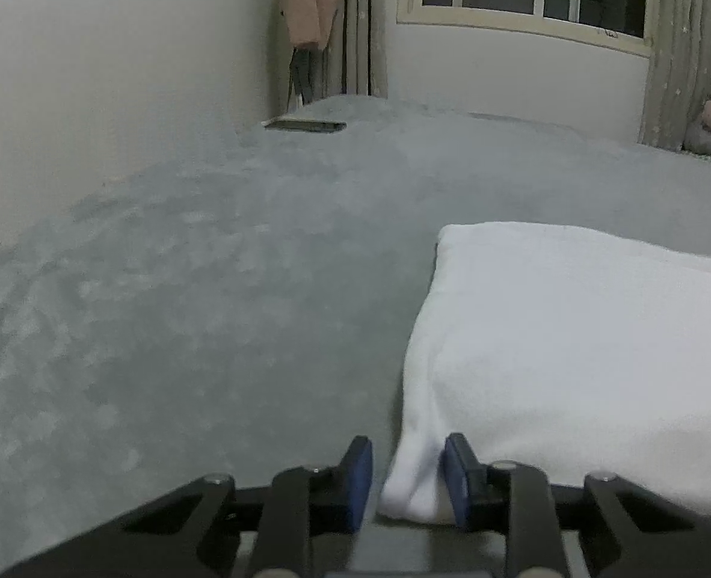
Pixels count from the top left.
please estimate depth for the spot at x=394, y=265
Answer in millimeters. 308 mm
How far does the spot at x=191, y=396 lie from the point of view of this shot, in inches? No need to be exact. 8 in
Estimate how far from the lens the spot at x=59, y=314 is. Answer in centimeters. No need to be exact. 25 cm
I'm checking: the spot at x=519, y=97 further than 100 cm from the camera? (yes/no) Yes
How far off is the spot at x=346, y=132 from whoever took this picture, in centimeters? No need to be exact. 85 cm
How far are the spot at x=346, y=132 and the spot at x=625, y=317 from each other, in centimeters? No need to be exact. 75 cm
